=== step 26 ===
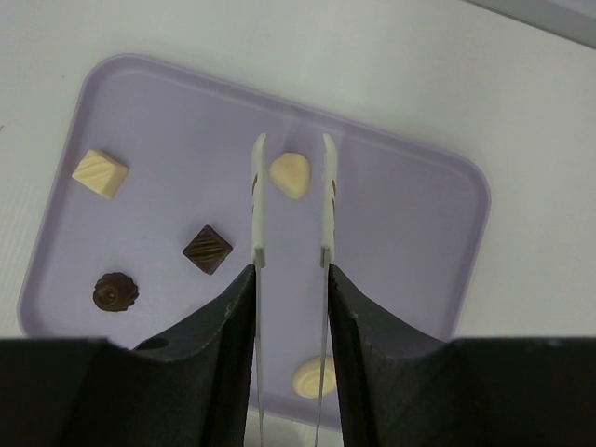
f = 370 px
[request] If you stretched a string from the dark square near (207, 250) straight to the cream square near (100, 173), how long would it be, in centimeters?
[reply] 9.0cm.
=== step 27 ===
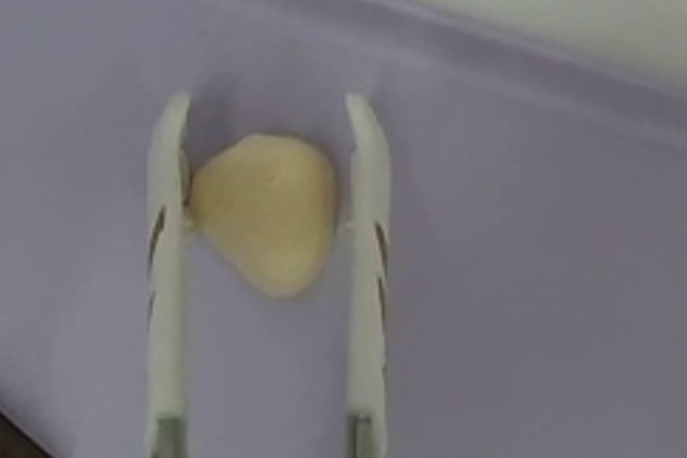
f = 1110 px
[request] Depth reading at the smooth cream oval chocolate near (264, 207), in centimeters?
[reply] 22.1cm.
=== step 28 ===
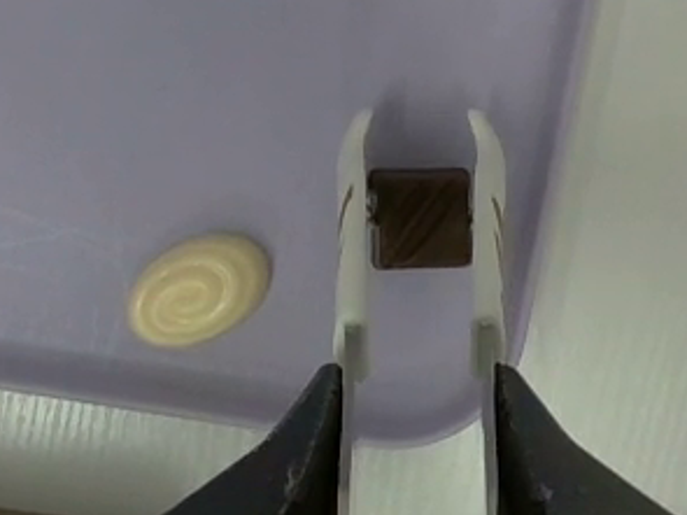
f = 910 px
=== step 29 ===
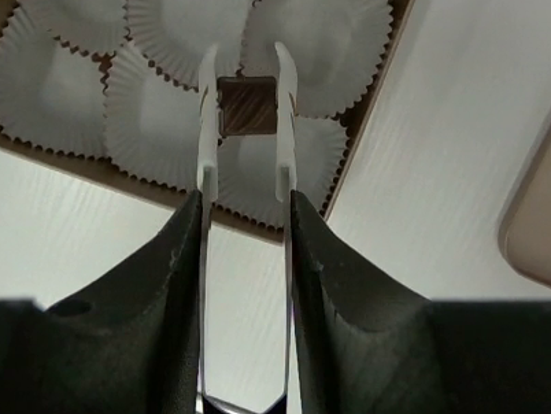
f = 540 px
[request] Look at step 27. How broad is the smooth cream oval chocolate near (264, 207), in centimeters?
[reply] 3.0cm.
